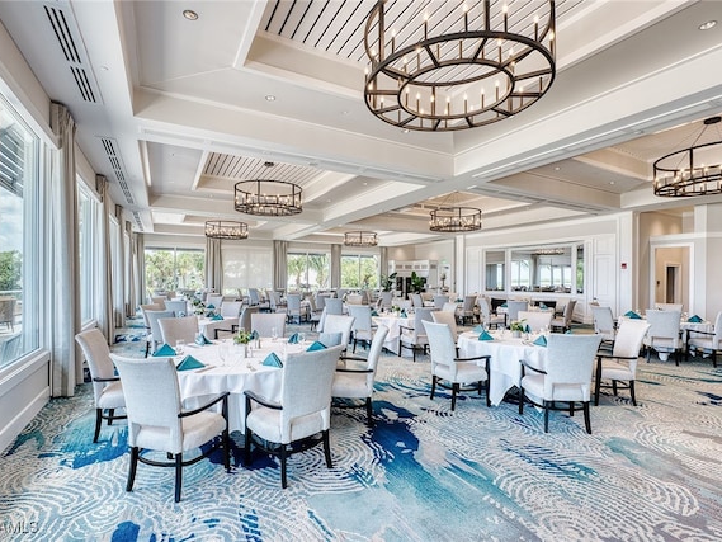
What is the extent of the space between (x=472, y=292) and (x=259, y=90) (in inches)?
489

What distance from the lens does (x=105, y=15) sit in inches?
109

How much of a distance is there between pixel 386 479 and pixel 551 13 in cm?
338

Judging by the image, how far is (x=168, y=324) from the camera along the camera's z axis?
513 cm

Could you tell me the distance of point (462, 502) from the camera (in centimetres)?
264

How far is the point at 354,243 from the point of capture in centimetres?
1529

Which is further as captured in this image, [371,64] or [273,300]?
[273,300]

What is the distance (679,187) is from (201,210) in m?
10.3

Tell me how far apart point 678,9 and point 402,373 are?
4.95m

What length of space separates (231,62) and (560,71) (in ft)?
11.3

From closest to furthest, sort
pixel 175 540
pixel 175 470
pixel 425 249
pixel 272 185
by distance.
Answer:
1. pixel 175 540
2. pixel 175 470
3. pixel 272 185
4. pixel 425 249

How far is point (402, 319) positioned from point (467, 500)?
4.66 metres

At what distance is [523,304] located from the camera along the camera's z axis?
353 inches

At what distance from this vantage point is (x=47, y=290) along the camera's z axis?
4.54 m

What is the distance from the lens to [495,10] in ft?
11.9

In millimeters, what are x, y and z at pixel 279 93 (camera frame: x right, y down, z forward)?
(-985, -2148, 4731)

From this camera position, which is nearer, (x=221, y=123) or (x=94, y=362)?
(x=94, y=362)

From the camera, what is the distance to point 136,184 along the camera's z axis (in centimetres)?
783

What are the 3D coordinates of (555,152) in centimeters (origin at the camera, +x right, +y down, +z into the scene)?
(277, -169, 565)

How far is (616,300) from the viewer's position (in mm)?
10614

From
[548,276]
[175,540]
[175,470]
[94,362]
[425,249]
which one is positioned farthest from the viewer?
[425,249]

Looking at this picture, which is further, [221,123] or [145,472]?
[221,123]

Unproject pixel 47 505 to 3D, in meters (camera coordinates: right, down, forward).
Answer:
(-2.06, 1.54, 2.55)
